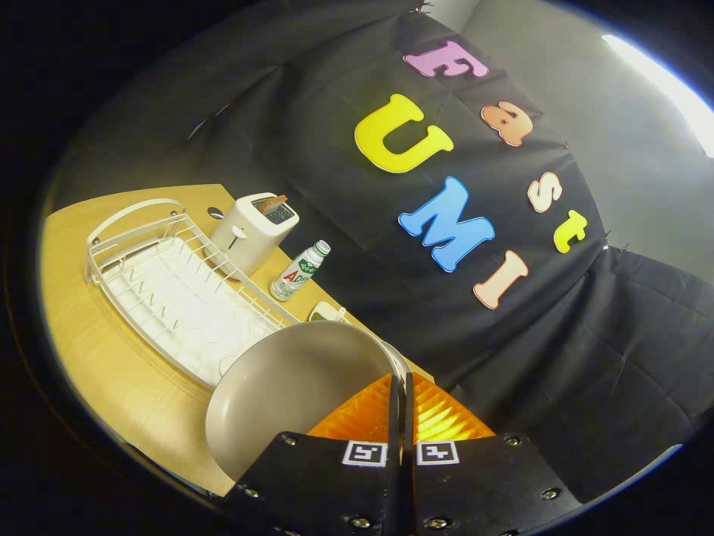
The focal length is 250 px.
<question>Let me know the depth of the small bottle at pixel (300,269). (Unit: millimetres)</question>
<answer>541 mm</answer>
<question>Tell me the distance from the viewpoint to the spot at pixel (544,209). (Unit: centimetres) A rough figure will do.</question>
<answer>86 cm</answer>
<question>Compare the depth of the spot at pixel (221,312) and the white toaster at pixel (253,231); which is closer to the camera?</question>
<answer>the spot at pixel (221,312)</answer>
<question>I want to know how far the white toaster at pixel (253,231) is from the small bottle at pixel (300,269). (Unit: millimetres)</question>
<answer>145 mm</answer>
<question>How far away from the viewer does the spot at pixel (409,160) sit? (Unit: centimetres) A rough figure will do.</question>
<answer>82 cm</answer>
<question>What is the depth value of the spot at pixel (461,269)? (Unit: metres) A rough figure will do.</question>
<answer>0.94 m</answer>
